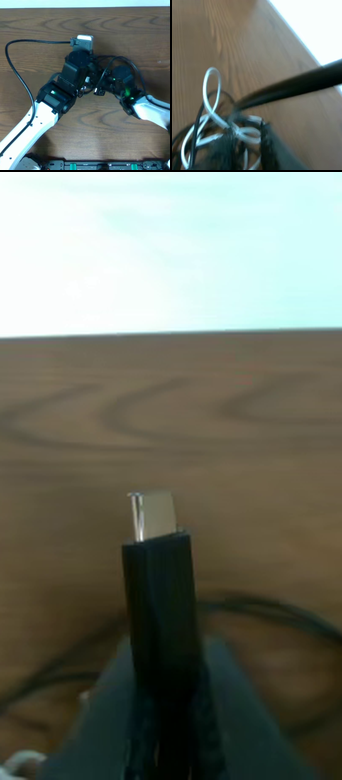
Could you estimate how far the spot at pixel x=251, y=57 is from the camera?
around 357 mm

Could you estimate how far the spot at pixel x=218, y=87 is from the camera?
around 260 mm

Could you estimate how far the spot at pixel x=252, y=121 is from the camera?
around 246 mm

